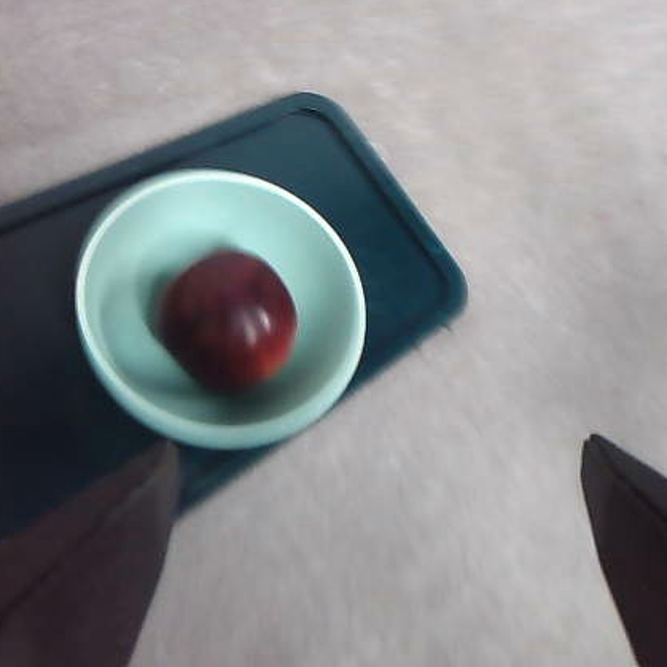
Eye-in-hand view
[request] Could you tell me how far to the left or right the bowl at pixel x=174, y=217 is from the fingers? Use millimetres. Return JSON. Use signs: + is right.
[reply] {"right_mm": -98}
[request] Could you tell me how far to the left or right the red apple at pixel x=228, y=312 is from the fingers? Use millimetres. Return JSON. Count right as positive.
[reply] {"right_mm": -66}
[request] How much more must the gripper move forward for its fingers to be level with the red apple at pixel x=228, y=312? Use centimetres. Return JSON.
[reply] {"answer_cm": 17.7}
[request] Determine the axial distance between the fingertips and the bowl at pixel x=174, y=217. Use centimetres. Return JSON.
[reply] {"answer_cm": 21.9}
